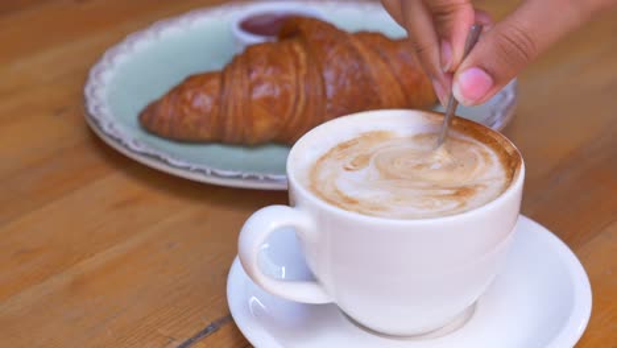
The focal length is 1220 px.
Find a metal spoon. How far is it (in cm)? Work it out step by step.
Position in the image: (452, 99)
Edges: (438, 146), (476, 24)
Apparent size = √((476 − 438)² + (146 − 24)²) = 128 px
True size ≈ 5.6 cm
Distance = focal length × true size / apparent size = 1220 × 5.6 / 128 = 53.4 cm
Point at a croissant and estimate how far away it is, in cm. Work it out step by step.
Position in the image: (290, 86)
Edges: (140, 120), (417, 59)
Apparent size = √((417 − 140)² + (120 − 59)²) = 284 px
True size ≈ 16.3 cm
Distance = focal length × true size / apparent size = 1220 × 16.3 / 284 = 70.0 cm
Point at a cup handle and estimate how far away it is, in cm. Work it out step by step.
Position in the image: (259, 239)
Edges: (257, 211), (299, 301)
Apparent size = √((299 − 257)² + (301 − 211)²) = 99 px
True size ≈ 3.7 cm
Distance = focal length × true size / apparent size = 1220 × 3.7 / 99 = 45.6 cm
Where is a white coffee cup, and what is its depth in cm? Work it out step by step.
Position in the image: (384, 247)
Edges: (247, 220), (502, 262)
Apparent size = √((502 − 247)² + (262 − 220)²) = 258 px
True size ≈ 9.7 cm
Distance = focal length × true size / apparent size = 1220 × 9.7 / 258 = 45.9 cm
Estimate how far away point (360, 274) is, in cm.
45.8
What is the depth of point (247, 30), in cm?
79.1
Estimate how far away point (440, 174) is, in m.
0.483
